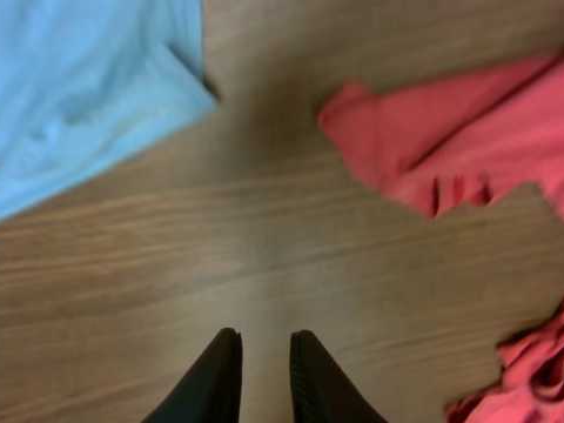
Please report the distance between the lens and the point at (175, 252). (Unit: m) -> Approximately 0.273 m.
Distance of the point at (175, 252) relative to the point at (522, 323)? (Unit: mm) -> roughly 284 mm
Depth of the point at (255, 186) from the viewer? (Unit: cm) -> The camera is 25.7 cm from the point at (255, 186).
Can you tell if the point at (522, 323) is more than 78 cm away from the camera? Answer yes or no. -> no
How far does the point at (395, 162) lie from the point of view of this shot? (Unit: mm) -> I'd estimate 239 mm.
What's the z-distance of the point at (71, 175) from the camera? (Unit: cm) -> About 24.5 cm.
